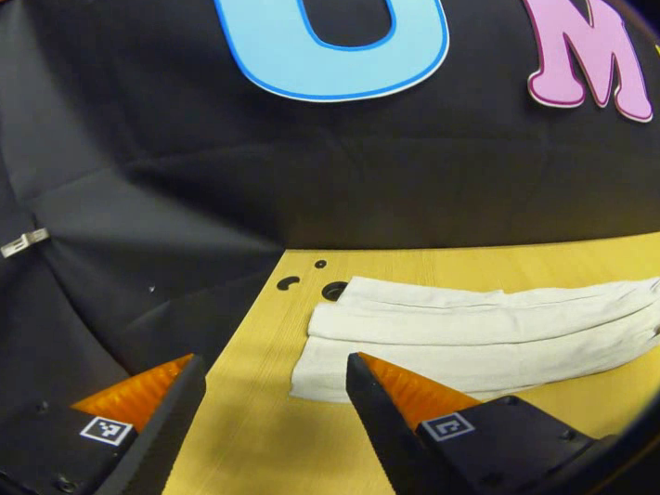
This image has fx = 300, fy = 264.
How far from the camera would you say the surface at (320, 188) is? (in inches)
Somewhere near 19.3 in.
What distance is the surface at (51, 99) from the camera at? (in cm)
31.6 cm or so.
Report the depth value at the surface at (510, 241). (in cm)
The camera is 52.9 cm from the surface at (510, 241).
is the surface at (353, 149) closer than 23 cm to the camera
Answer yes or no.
no
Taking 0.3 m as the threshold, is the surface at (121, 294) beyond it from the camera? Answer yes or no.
yes
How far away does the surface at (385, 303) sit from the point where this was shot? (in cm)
Estimated at 46.7 cm.
